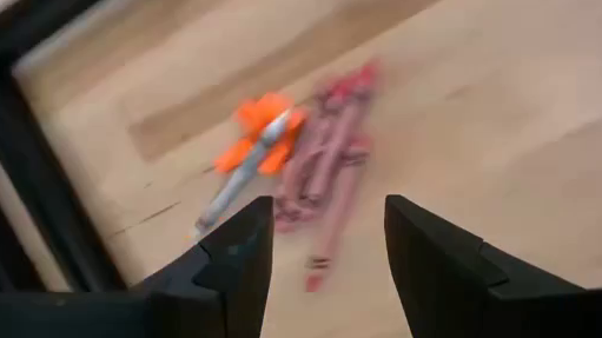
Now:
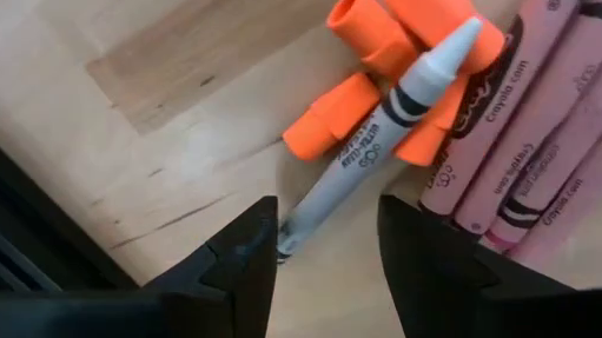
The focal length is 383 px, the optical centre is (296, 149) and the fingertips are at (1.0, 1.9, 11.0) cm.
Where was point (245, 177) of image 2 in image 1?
[193, 189]
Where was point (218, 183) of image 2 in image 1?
[179, 192]
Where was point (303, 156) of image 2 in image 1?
[222, 173]
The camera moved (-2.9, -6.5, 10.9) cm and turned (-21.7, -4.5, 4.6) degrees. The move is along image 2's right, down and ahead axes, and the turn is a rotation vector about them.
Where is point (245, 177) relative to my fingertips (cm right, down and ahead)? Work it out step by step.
Match in image 1: (193, 189)
Lens distortion: small
With the camera's turn undone = (193, 189) rotated by (21.7, 4.5, -4.6) degrees = (220, 49)
Disparity in y = 49 - 177 = -128 px
Pixels from centre = 49 - 149 = -100 px
Depth = (focal length × move down - pixels from centre × move ahead) / disparity = (383 × (-6.5) - (-100) × 10.9) / (-128) = (-2489.5 - (-1090)) / (-128) = -1399.5 / (-128) = 10.9 cm
Right of the camera = (x - centre x) × depth / focal length = (245 - 296) × 10.9 / 383 = -1.5 cm
Down from the camera = (y - centre y) × depth / focal length = (177 - 149) × 10.9 / 383 = 0.8 cm
From the fingertips = (right, down, depth) - fingertips = (-1.5, 0.8, 10.9) - (1.0, 1.9, 11.0) = (-2.5, -1.1, -0.1) cm
Would the fingertips close on that exact spot? maybe
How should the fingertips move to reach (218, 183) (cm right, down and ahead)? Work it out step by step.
Match in image 1: (179, 192)
Lens distortion: small
With the camera's turn undone = (179, 192) rotated by (21.7, 4.5, -4.6) degrees = (207, 53)
Disparity in y = 53 - 183 = -130 px
Pixels from centre = 53 - 149 = -96 px
Depth = (focal length × move down - pixels from centre × move ahead) / disparity = (383 × (-6.5) - (-96) × 10.9) / (-130) = (-2489.5 - (-1046.4)) / (-130) = -1443.1 / (-130) = 11.1 cm
Right of the camera = (x - centre x) × depth / focal length = (218 - 296) × 11.1 / 383 = -2.3 cm
Down from the camera = (y - centre y) × depth / focal length = (183 - 149) × 11.1 / 383 = 1.0 cm
From the fingertips = (right, down, depth) - fingertips = (-2.3, 1.0, 11.1) - (1.0, 1.9, 11.0) = (-3.3, -0.9, 0.1) cm
Would the fingertips close on that exact spot? maybe
